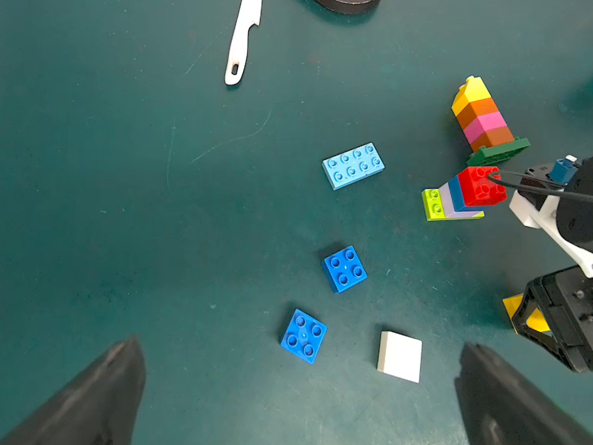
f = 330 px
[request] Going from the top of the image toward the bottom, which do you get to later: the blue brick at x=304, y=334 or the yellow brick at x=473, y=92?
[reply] the blue brick
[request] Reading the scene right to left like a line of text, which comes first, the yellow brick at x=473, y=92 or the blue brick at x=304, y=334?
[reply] the yellow brick
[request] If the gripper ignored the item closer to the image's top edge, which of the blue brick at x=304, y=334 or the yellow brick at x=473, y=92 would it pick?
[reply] the blue brick
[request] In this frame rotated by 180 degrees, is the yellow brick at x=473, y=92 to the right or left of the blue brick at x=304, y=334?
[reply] left
